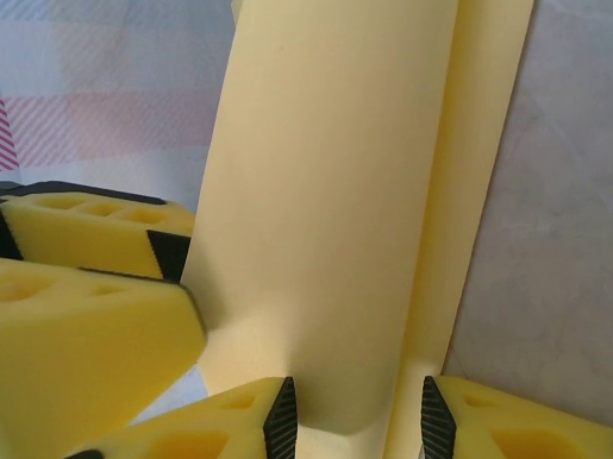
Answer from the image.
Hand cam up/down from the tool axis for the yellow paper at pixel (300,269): up
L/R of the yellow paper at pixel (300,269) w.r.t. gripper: left
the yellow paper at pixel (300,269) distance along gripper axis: 0.4 in
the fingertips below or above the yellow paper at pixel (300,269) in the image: below
